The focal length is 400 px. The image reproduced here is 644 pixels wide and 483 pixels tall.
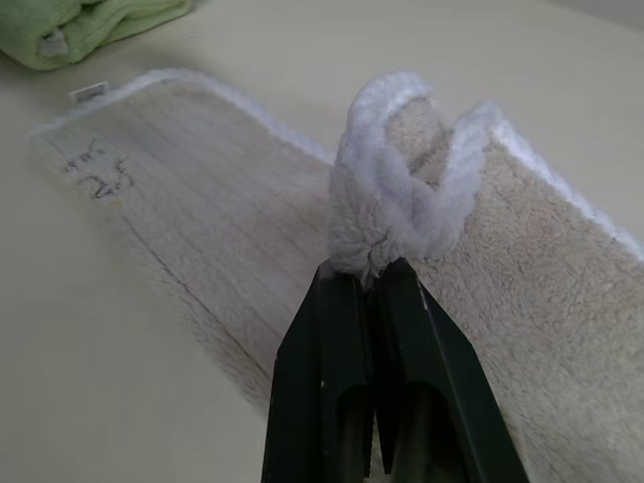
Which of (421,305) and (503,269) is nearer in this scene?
(421,305)

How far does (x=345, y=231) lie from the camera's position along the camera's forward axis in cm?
7.5

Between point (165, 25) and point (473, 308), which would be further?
point (165, 25)

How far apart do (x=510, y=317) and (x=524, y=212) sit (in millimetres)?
31

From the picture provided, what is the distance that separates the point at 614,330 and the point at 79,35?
355 mm

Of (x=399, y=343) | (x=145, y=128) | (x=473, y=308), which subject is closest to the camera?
(x=399, y=343)

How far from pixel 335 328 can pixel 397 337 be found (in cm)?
1.0

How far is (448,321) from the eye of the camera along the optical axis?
68 millimetres

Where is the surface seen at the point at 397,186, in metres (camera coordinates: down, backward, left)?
(-0.011, -0.078, -0.016)

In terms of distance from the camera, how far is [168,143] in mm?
220

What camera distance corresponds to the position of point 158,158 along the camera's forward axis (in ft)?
0.70

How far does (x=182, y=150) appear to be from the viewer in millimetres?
217

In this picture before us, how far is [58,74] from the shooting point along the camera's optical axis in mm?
280

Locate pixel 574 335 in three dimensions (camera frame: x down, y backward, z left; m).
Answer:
(0.022, -0.093, -0.060)

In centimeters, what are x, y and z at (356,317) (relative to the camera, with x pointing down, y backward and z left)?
(1.3, -6.7, -0.7)

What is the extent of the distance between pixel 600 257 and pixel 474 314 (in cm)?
3.8

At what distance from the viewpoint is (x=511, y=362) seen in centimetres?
9.0

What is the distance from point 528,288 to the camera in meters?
0.10

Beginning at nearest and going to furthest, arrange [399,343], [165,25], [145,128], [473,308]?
[399,343] < [473,308] < [145,128] < [165,25]

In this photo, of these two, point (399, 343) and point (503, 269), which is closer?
point (399, 343)

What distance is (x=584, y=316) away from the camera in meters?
0.10
